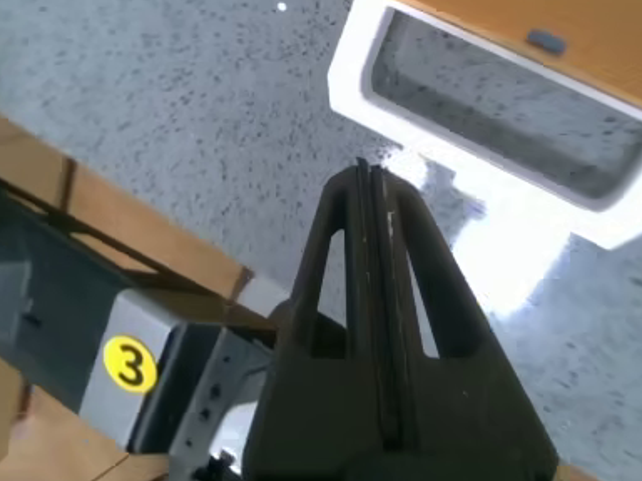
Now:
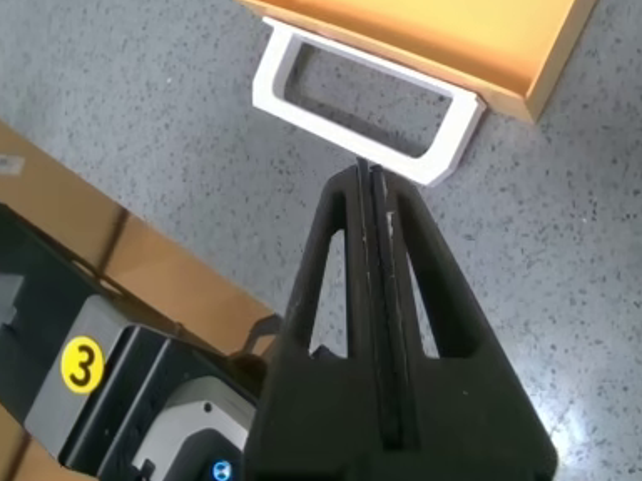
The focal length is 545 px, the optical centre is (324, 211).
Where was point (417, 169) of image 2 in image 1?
[596, 227]
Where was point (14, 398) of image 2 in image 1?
[58, 389]
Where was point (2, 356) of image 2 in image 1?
[32, 348]
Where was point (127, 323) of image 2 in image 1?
[175, 321]
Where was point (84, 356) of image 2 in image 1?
[130, 356]
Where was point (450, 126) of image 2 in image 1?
out of view
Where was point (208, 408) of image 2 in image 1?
hidden
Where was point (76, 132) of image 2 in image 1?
[52, 100]
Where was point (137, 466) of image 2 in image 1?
[214, 455]
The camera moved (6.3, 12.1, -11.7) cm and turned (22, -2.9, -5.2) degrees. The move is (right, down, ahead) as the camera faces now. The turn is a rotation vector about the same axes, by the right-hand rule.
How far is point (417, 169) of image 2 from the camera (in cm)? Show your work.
In image 1: (596, 227)
Lens distortion: small
Without the rotation = (596, 227) rotated by (-22, 2.9, 5.2) degrees = (649, 485)
Disparity in y = 485 - 169 = 316 px
Pixels from centre = 485 - 211 = 274 px
Depth = (focal length * move down - pixels from centre * move ahead) / disparity = (545 * 12.1 - 274 * (-11.7)) / 316 = (6594.5 - (-3205.8)) / 316 = 9800.3 / 316 = 31.0 cm
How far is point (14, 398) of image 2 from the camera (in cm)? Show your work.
In image 1: (58, 389)
Lens distortion: small
Without the rotation = (58, 389) rotated by (-22, 2.9, 5.2) degrees = (8, 627)
Disparity in y = 627 - 398 = 229 px
Pixels from centre = 627 - 211 = 416 px
Depth = (focal length * move down - pixels from centre * move ahead) / disparity = (545 * 12.1 - 416 * (-11.7)) / 229 = (6594.5 - (-4867.2)) / 229 = 11461.7 / 229 = 50.1 cm
